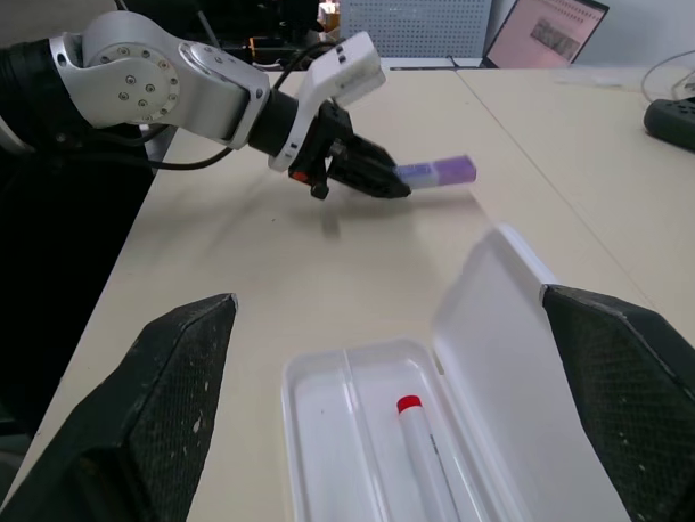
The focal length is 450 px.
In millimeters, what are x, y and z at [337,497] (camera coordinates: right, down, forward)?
(-5, 112, 213)

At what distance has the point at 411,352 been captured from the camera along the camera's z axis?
0.280 metres

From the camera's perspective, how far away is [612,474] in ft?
0.249

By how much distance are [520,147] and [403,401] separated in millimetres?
370

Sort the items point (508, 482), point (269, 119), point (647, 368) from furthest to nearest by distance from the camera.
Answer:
1. point (269, 119)
2. point (508, 482)
3. point (647, 368)

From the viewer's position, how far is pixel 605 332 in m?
0.077

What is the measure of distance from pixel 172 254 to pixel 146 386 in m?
0.301

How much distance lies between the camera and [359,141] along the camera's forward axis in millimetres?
353

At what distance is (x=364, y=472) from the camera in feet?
0.732

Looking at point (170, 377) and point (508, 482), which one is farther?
point (508, 482)

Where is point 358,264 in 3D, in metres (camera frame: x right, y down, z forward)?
(0.008, 0.003, 0.344)

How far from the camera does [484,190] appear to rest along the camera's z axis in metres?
0.430

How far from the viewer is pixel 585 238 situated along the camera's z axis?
382 millimetres

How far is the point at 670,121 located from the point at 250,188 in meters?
0.494

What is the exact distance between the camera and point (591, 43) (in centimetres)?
103.7

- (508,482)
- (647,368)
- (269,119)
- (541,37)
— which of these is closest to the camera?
(647,368)

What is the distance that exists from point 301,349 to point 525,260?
14.3 cm

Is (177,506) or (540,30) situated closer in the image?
(177,506)

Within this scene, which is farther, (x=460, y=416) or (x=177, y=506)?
(x=460, y=416)

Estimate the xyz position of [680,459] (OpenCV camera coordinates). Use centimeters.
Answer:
(4.5, 2.7, 6.1)

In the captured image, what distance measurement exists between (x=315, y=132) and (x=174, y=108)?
9.7 centimetres

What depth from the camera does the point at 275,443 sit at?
0.773ft

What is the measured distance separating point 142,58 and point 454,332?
0.252m
